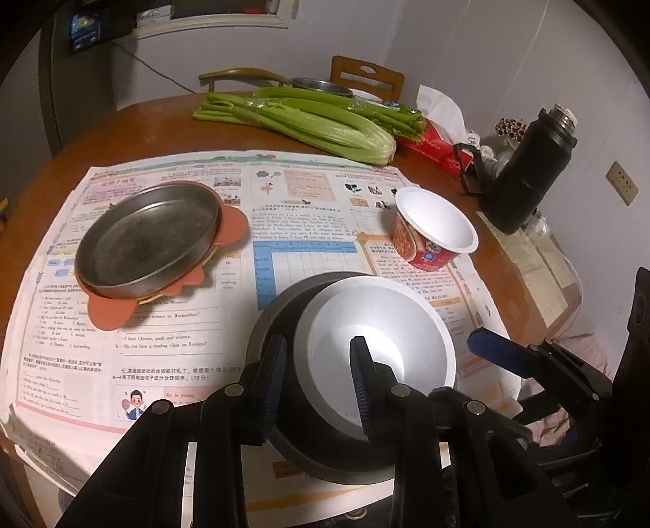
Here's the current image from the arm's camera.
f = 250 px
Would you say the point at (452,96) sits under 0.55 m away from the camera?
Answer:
No.
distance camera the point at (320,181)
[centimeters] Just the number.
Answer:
32.7
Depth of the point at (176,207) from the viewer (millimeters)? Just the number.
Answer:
217
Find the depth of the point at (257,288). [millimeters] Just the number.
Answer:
208
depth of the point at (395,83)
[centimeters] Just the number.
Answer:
100.6
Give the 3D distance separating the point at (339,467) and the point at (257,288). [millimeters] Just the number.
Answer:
151
